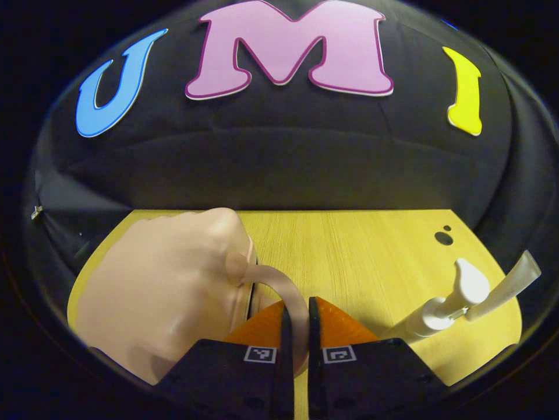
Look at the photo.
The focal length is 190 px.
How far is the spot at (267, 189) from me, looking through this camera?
430 mm
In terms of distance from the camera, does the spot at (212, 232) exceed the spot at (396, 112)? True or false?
false
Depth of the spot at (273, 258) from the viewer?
365 mm
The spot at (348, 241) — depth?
381 mm
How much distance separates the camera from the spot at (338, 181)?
395 mm
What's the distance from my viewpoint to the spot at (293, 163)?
375 mm
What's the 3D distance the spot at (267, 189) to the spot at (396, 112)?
349 mm
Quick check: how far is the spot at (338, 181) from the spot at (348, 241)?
153 mm
